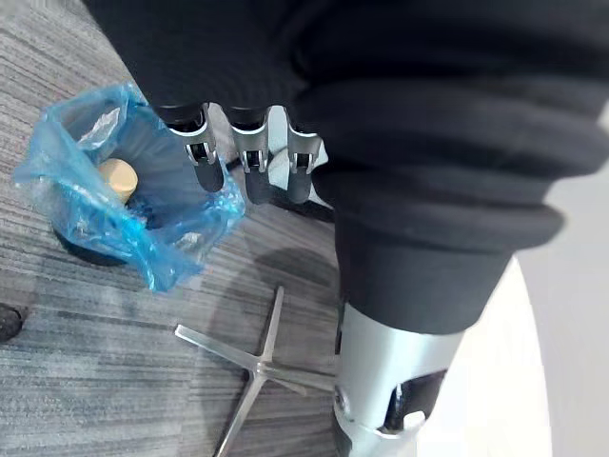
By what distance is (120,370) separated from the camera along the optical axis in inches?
21.02

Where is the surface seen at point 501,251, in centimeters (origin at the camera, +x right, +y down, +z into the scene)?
(4.2, 0.3, 6.3)

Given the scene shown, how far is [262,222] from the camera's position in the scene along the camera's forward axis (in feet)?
2.640

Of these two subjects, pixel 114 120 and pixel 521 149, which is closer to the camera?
pixel 521 149

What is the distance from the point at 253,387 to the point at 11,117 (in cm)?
69.7

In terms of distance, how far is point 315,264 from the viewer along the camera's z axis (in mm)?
921

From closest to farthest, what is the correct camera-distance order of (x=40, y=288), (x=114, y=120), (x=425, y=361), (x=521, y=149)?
(x=521, y=149) → (x=425, y=361) → (x=114, y=120) → (x=40, y=288)

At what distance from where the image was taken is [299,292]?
857 millimetres

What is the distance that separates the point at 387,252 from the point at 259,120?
0.080 m

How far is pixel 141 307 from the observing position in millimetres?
574

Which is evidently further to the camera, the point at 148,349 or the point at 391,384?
the point at 148,349

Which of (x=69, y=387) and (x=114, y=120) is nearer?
(x=114, y=120)

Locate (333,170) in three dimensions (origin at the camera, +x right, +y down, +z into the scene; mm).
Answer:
(5, -16, 69)

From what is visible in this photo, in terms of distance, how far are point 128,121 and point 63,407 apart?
18.61 inches

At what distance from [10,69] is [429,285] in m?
0.762

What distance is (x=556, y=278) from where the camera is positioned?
73.0 cm

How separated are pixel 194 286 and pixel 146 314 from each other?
0.109 metres

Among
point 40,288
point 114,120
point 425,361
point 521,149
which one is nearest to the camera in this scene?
point 521,149

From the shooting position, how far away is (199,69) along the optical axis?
2.62 inches

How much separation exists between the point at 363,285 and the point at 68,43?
0.793 metres

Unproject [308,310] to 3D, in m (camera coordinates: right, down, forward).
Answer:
(-0.009, 0.222, 0.874)

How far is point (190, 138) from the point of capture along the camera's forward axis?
0.424 feet

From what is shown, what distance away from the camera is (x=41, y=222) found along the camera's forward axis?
19.45 inches
